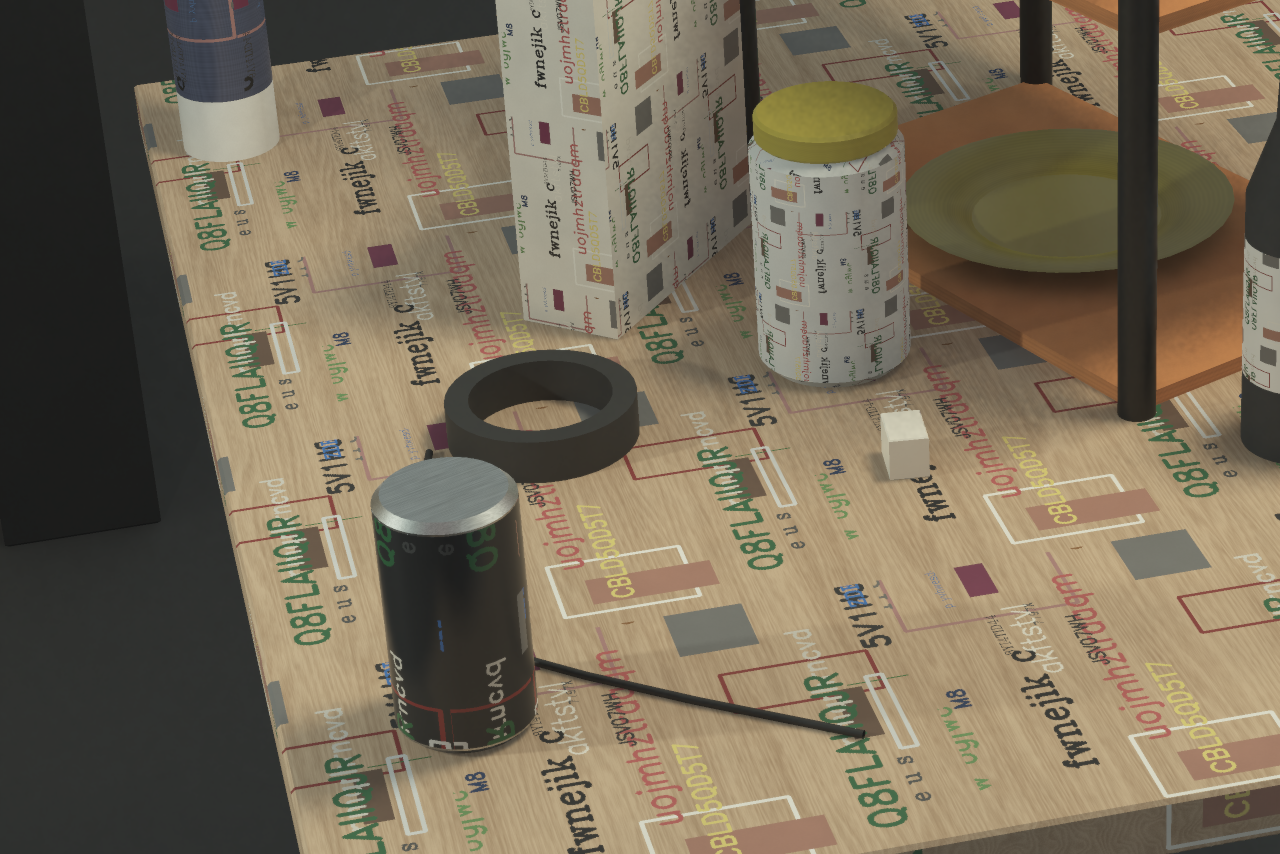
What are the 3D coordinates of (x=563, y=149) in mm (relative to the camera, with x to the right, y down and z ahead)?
(-41, -149, 1917)

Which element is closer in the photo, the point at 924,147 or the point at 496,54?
the point at 924,147

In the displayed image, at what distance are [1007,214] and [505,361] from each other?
328 millimetres

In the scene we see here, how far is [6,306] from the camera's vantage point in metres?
3.45

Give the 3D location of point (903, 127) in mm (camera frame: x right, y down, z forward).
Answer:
(160, -182, 2161)

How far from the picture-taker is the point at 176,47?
2.18m

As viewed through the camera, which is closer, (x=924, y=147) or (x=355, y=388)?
(x=355, y=388)

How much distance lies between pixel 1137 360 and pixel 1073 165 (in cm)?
28.3

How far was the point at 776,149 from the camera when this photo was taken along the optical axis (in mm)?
1838

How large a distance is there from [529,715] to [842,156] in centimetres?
37.3

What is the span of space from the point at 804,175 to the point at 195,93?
50.5 cm

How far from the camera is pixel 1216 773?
1566mm

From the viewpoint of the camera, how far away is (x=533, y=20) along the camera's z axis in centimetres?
188.8

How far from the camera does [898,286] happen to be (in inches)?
74.09

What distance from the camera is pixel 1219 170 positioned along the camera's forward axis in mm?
2046

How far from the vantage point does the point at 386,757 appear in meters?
1.62

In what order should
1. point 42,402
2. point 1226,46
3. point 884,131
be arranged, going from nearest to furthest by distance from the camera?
point 884,131, point 1226,46, point 42,402

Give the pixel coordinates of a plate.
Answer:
[1056,200]
